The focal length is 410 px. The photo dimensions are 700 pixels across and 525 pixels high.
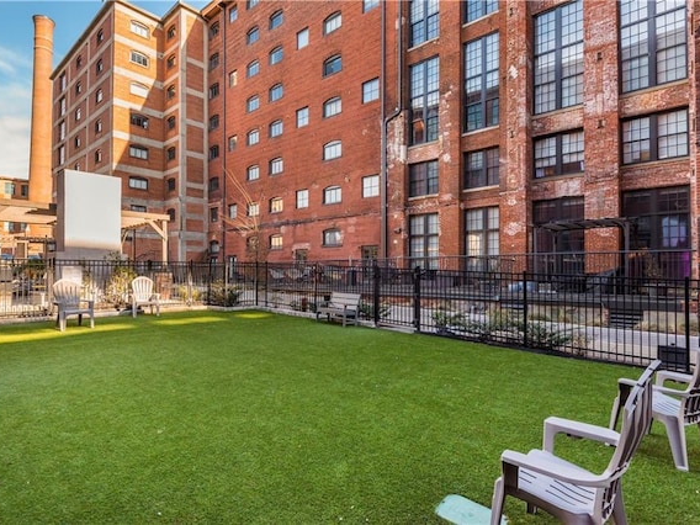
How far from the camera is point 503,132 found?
19537 mm

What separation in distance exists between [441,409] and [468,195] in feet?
58.1

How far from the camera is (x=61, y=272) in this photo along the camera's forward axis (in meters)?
13.1

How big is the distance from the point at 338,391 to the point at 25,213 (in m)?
17.7

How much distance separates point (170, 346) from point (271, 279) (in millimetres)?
9956

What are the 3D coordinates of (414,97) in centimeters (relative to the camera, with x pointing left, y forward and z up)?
(-363, 2319, 926)

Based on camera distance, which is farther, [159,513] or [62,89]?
[62,89]

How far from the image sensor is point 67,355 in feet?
23.7

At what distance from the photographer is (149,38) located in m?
38.1

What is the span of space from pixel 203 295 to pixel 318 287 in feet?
14.7

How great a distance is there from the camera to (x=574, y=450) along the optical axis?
3746 mm

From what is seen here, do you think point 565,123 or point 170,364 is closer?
point 170,364

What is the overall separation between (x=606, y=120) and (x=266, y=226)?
2212cm

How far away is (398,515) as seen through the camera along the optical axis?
8.86 ft

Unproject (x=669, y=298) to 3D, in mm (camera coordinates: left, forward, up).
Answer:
(-9305, 12158, -1060)

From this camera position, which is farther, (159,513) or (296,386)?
(296,386)

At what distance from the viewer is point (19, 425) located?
13.1 feet

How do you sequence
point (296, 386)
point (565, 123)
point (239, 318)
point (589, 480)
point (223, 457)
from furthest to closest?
point (565, 123) > point (239, 318) > point (296, 386) > point (223, 457) > point (589, 480)

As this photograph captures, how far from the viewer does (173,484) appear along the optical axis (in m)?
2.99

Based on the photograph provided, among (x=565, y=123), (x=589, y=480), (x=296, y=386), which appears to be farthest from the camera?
(x=565, y=123)

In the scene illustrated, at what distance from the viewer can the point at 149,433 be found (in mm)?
3893

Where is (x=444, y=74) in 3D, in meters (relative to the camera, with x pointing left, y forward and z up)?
(-4.89, 21.47, 9.78)

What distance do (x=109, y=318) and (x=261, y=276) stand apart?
6505 mm
